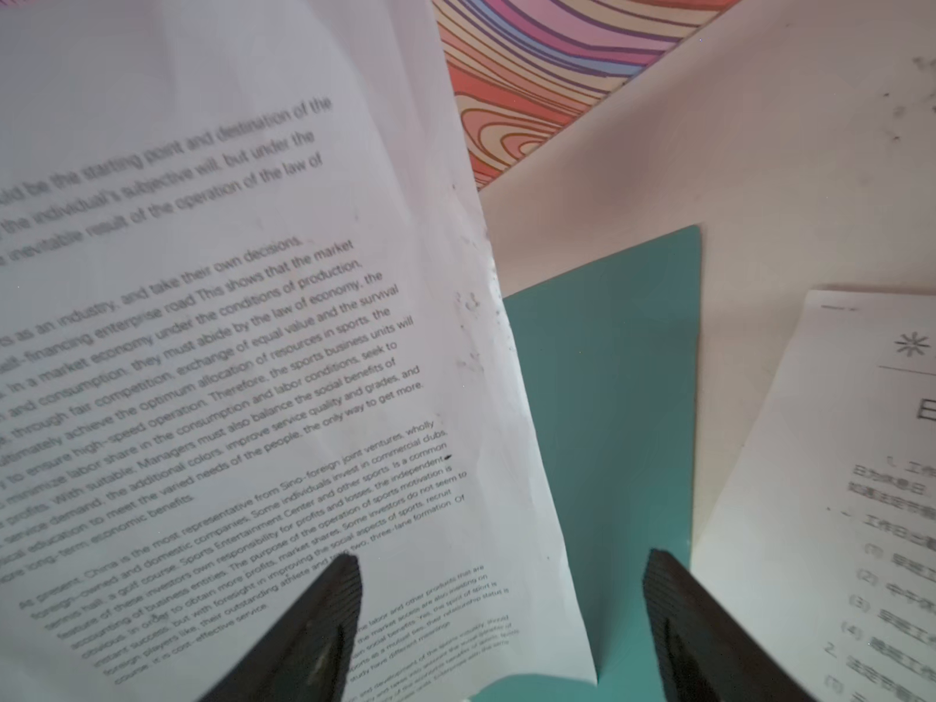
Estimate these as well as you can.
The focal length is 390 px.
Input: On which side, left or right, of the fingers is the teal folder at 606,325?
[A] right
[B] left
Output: A
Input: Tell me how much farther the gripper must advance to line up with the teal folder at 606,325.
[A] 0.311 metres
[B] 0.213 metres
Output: B
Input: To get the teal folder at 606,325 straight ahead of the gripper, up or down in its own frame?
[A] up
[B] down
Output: B
